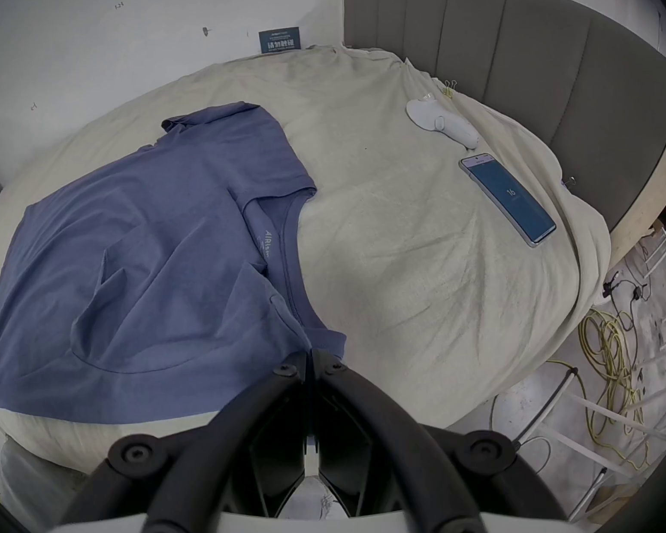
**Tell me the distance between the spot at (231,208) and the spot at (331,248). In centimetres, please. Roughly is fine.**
11 cm

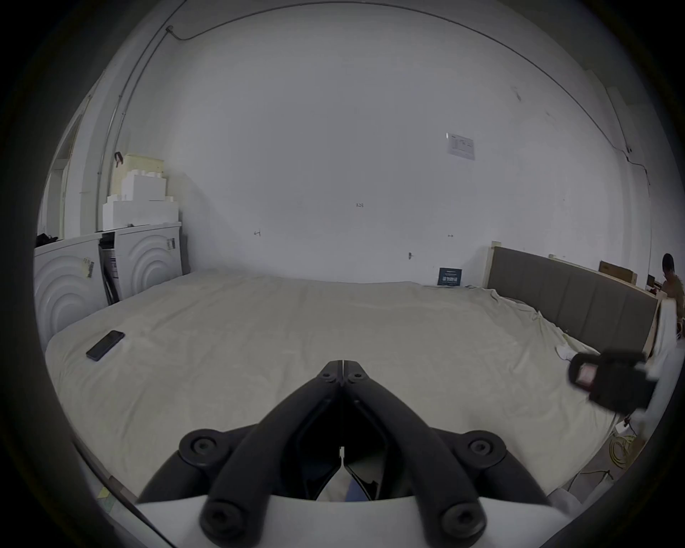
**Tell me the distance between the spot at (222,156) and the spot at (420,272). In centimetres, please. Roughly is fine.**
160 cm

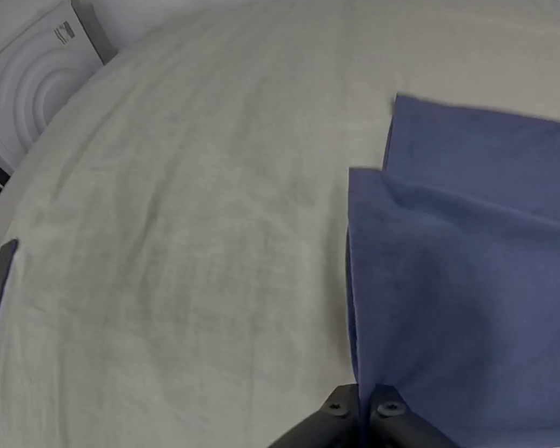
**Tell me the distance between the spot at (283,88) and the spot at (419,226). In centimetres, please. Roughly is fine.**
27 cm

